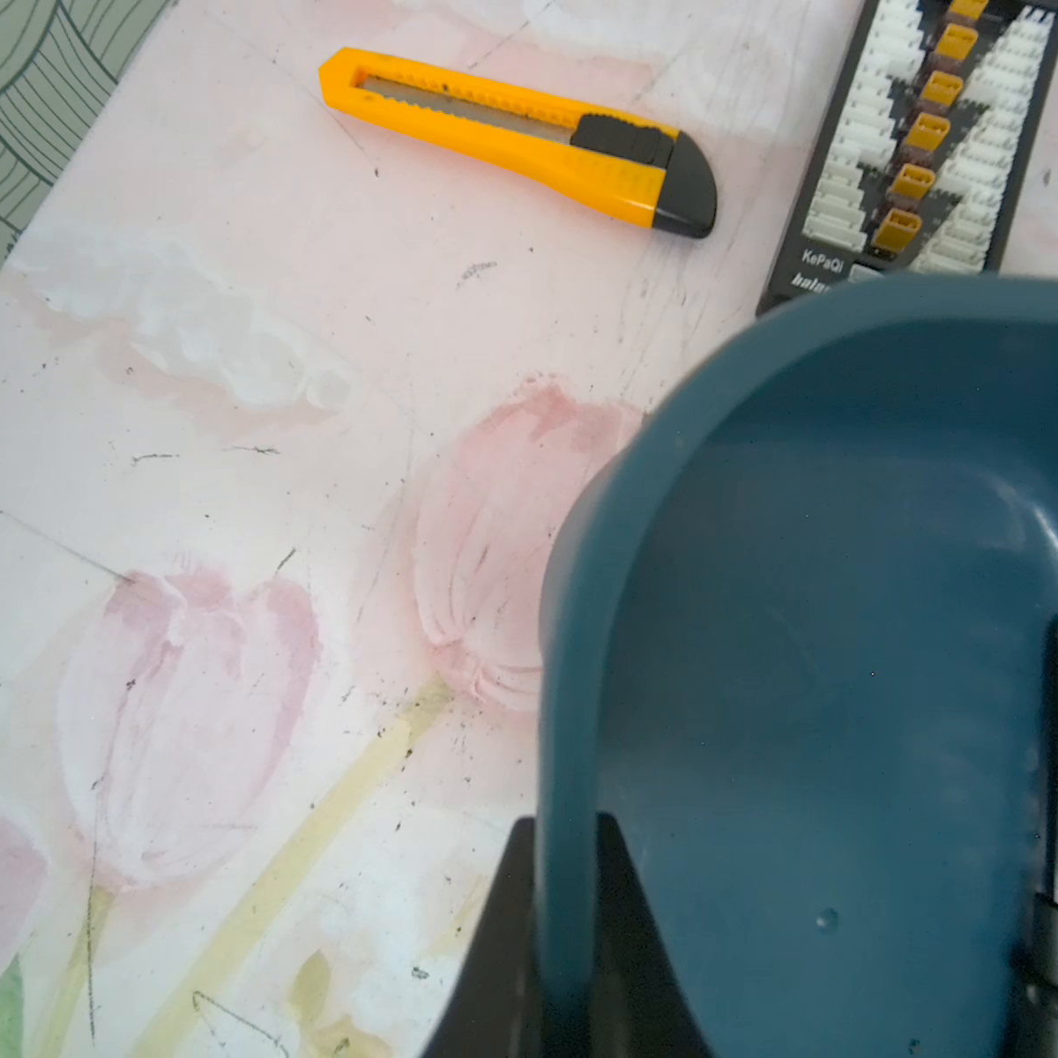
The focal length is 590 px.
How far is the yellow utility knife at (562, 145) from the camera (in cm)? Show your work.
Actual size: about 15.9 cm
Endpoints: (323, 65), (717, 197)
Size in pixels = sqrt((717 - 323)^2 + (197 - 65)^2) = 416 px
Distance from the camera = focal length * actual size / size in pixels = 590 * 15.9 / 416 = 22.6 cm
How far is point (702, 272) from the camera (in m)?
0.215
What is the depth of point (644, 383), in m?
0.209
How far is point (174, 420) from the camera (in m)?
0.220
